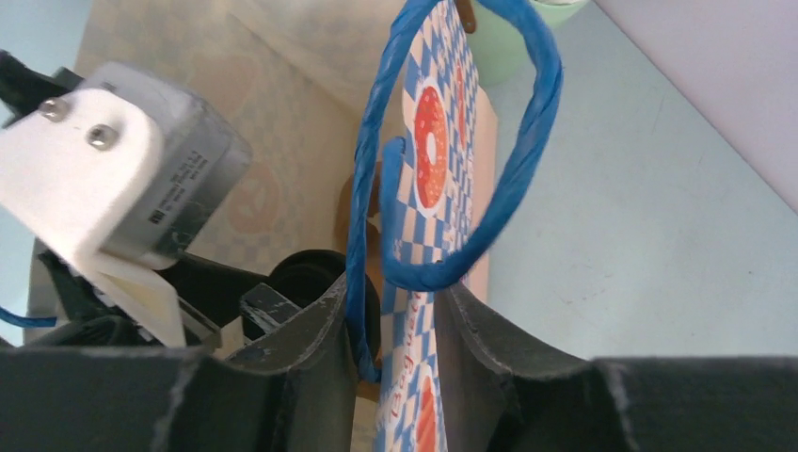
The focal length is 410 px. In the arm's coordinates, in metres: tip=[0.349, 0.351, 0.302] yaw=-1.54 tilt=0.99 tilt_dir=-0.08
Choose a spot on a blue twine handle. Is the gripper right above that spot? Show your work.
Blue twine handle: pixel (430, 277)
Going straight down, the gripper lands at: (398, 272)
Error right in the image ~ 0.003 m
Error up in the image ~ 0.000 m
Image right, in the arm's axes = (cos(yaw), sin(yaw)) = (cos(-1.54), sin(-1.54)) = (0.031, -1.000)
Image up, in the arm's axes = (-sin(yaw), cos(yaw)) = (1.000, 0.031)
Move = error right * image right + error up * image up = 0.003 * (0.031, -1.000) + 0.000 * (1.000, 0.031) = (0.000, -0.003) m
New position = tip + move = (0.349, 0.351) + (0.000, -0.003) = (0.349, 0.348) m
Length of the move = sqrt(0.000**2 + (-0.003)**2) = 0.003 m
Lined up (within 0.02 m)? 0.003 < 0.02, so yes
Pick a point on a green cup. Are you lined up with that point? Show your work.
Green cup: pixel (497, 41)
Going straight down, the gripper lands at: (398, 272)
Error right in the image ~ 0.126 m
Error up in the image ~ 0.209 m
Image right, in the arm's axes = (cos(yaw), sin(yaw)) = (cos(-1.54), sin(-1.54)) = (0.031, -1.000)
Image up, in the arm's axes = (-sin(yaw), cos(yaw)) = (1.000, 0.031)
Move = error right * image right + error up * image up = 0.126 * (0.031, -1.000) + 0.209 * (1.000, 0.031) = (0.213, -0.120) m
New position = tip + move = (0.349, 0.351) + (0.213, -0.120) = (0.562, 0.231) m
Length of the move = sqrt(0.213**2 + (-0.120)**2) = 0.244 m
Lined up (within 0.02 m)? 0.244 >= 0.02, so no
